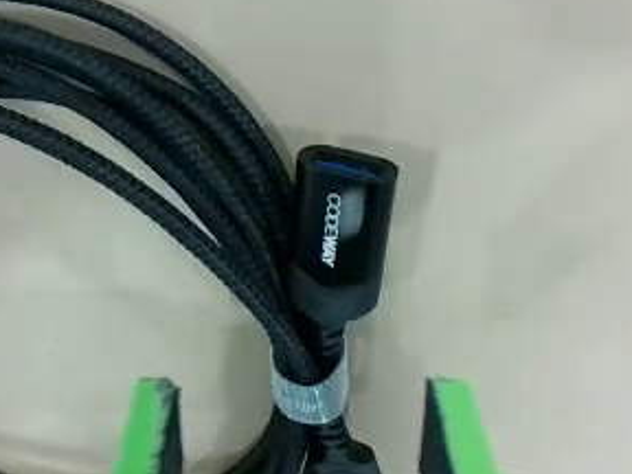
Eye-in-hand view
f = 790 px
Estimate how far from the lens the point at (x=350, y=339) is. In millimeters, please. 174 mm
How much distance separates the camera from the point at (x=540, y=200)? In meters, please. 0.159 m
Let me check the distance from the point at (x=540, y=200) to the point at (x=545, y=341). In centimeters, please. 3.4 cm
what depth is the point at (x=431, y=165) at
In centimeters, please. 15.7 cm
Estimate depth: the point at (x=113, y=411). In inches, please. 7.3 in
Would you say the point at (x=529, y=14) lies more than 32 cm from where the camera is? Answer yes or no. No
